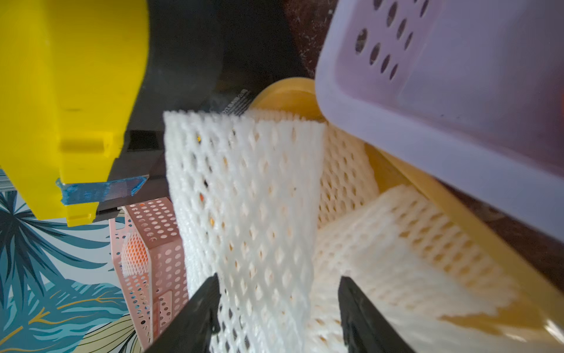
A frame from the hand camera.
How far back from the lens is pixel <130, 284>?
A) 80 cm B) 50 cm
B
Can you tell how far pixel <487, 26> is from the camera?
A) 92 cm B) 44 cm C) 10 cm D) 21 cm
C
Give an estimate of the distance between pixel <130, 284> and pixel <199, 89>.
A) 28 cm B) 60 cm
B
